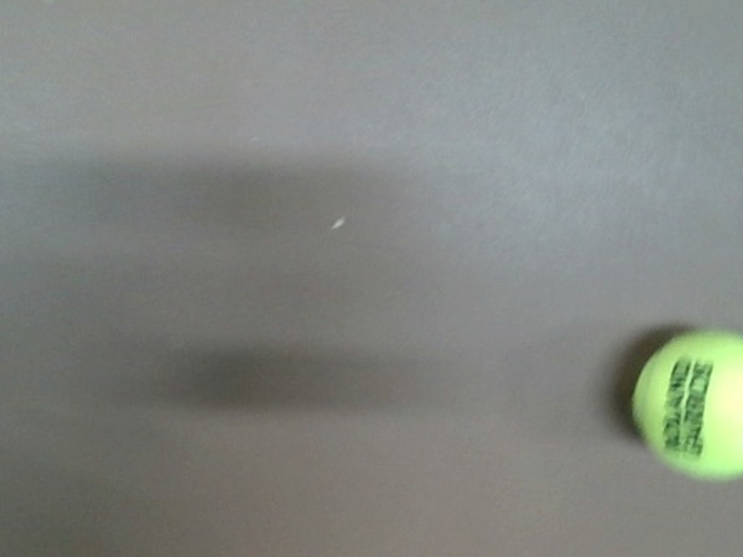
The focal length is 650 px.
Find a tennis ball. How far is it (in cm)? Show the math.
Location: (715, 396)
Edge pixels: (712, 331), (712, 478)
Size in the image = 478 − 331 = 147 px
True size ≈ 6.9 cm
Distance = focal length × true size ÷ size in the image = 650 × 6.9 ÷ 147 = 30.5 cm
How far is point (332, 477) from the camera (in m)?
0.359
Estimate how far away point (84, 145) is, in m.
0.319
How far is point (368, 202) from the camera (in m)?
0.322
